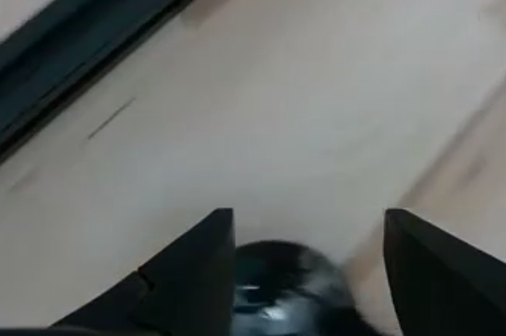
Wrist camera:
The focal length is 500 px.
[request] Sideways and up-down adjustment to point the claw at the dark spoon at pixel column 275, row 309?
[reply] 0.007 m left and 0.029 m down.
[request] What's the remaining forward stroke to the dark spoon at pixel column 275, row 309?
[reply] ~0.011 m.
